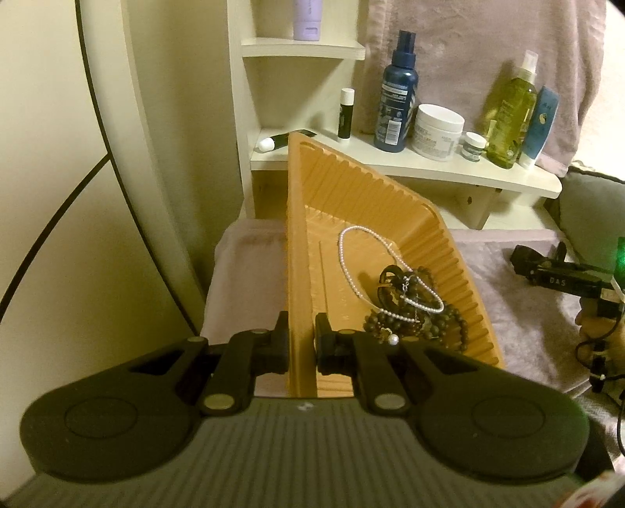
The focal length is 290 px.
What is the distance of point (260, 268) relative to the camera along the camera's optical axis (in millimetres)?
330

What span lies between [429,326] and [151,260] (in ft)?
1.54

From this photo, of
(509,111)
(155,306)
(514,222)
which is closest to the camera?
(509,111)

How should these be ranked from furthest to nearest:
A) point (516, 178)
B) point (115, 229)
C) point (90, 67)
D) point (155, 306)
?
point (155, 306)
point (115, 229)
point (516, 178)
point (90, 67)

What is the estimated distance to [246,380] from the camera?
0.229 ft

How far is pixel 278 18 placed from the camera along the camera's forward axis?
0.26m

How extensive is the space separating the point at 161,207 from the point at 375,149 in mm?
332

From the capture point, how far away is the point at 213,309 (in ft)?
0.96

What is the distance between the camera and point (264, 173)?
1.163ft

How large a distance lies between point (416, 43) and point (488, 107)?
14.5cm

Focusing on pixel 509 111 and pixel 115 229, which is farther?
pixel 115 229

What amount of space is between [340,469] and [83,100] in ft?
1.37

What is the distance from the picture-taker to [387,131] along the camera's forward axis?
0.32 meters

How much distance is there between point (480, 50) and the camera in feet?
0.86

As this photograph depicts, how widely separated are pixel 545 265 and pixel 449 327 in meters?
0.19

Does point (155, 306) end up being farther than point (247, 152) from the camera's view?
Yes

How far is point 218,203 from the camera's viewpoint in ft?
1.57

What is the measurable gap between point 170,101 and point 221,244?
0.718 ft

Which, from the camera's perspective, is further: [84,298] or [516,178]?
[516,178]

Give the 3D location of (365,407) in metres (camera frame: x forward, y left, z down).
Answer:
(0.060, -0.013, 0.036)

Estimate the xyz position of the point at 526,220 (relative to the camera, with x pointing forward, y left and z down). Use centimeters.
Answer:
(43.3, -41.1, -6.0)

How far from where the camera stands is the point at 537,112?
305 mm

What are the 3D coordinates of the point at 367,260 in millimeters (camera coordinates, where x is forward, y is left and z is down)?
(307, -64, 9)
